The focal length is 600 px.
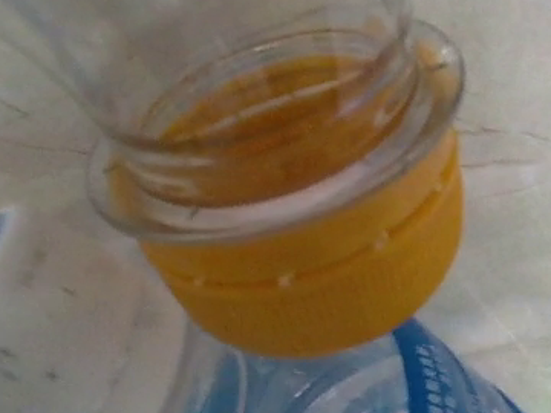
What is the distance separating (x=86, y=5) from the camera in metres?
0.073

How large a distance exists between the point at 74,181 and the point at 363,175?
0.135ft

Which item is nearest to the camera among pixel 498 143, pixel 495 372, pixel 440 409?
pixel 440 409

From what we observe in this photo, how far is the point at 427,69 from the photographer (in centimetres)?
8.3

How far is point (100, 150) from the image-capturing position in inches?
3.35

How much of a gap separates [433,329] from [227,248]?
63 millimetres

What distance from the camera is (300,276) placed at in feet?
0.241

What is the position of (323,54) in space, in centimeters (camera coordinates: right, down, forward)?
(0.6, -2.0, 7.9)

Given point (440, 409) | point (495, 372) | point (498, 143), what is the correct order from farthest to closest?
point (495, 372) → point (498, 143) → point (440, 409)

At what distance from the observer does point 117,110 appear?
0.267 feet

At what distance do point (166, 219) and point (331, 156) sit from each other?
2.3 centimetres

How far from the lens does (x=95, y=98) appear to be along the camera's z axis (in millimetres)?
81

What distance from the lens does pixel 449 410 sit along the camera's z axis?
0.234 feet

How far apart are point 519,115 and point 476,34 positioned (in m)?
0.016

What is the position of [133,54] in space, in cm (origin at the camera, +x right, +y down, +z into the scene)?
(-1.8, -1.9, 7.8)

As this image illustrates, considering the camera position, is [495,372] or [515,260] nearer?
[515,260]

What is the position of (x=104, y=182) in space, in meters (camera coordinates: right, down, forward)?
(-0.024, -0.003, 0.087)

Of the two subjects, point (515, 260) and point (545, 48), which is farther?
point (515, 260)

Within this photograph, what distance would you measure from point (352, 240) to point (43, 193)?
0.147 ft

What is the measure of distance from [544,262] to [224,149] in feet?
0.225

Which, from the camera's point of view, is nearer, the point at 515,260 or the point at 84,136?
the point at 84,136

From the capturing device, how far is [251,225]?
0.073m

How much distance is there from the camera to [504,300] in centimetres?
11.7
